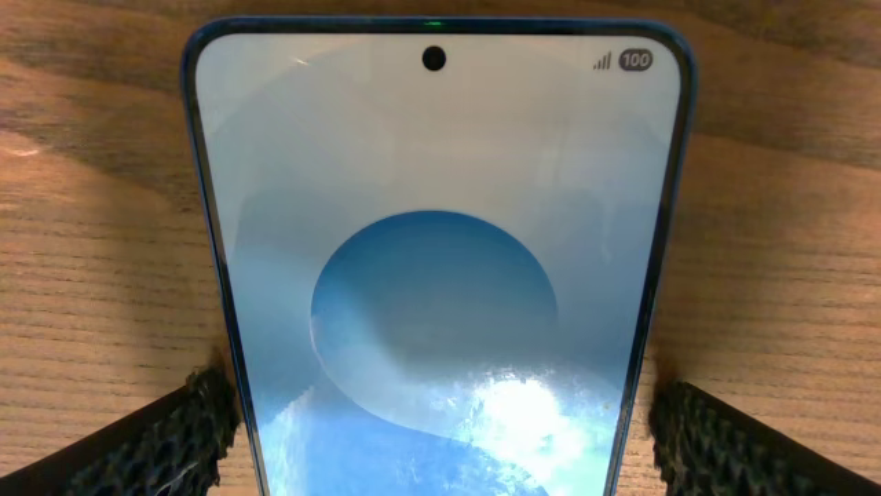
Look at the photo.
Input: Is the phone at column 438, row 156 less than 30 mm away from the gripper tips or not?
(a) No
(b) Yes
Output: a
